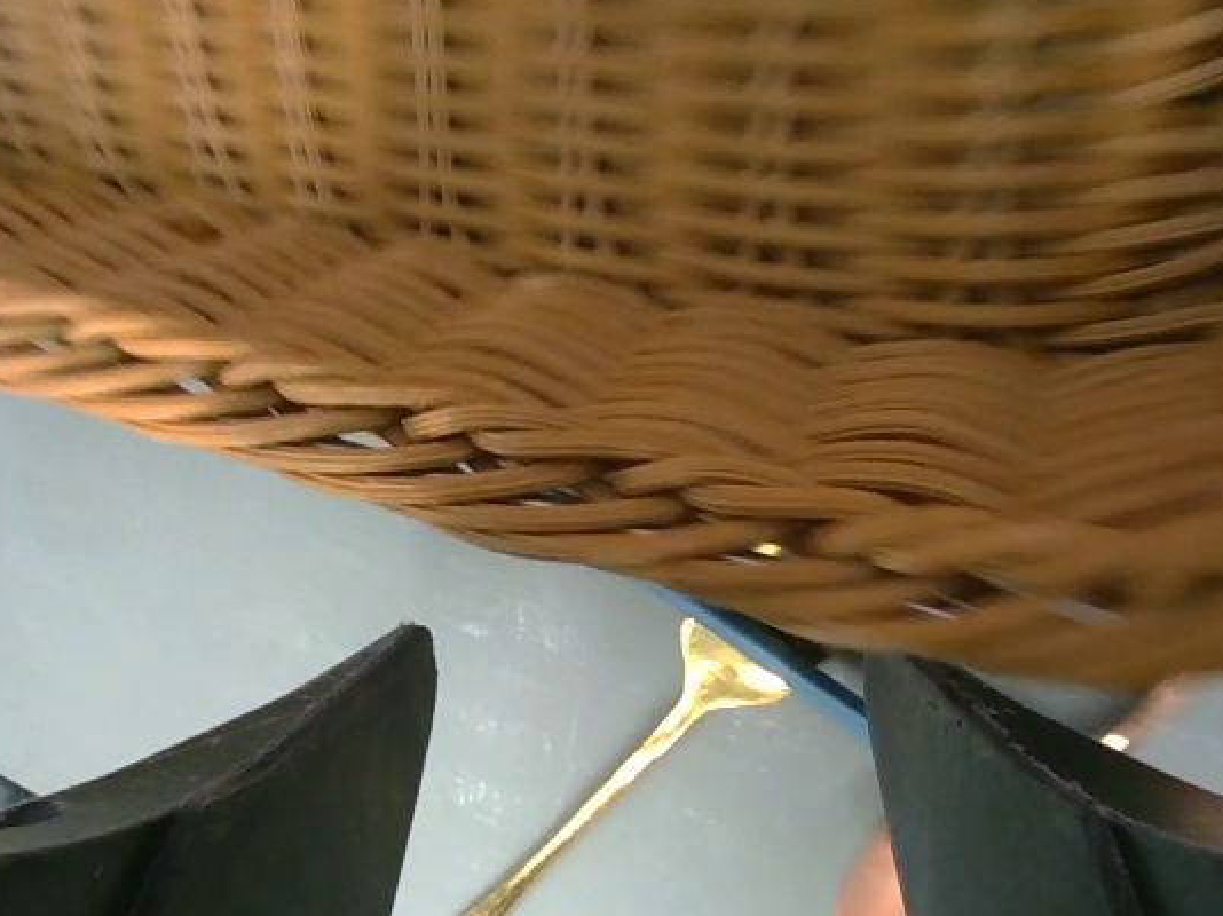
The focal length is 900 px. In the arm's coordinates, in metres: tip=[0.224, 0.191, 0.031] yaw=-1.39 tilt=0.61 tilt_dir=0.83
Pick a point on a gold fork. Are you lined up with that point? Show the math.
Gold fork: pixel (720, 676)
Spot straight below the gripper: (685, 601)
Gap right in the picture ~ 0.006 m
Gap up in the picture ~ -0.017 m
Picture right, in the arm's axes = (cos(yaw), sin(yaw)) = (cos(-1.39), sin(-1.39)) = (0.180, -0.984)
Picture up, in the arm's axes = (-sin(yaw), cos(yaw)) = (0.984, 0.180)
Move = gap right * picture right + gap up * picture up = 0.006 * (0.180, -0.984) + (-0.017) * (0.984, 0.180) = (-0.016, -0.009) m
Target = tip + move = (0.224, 0.191) + (-0.016, -0.009) = (0.208, 0.182) m
Length of the move = sqrt((-0.016)**2 + (-0.009)**2) = 0.018 m
Lined up (within 0.02 m)? 0.018 < 0.02, so yes
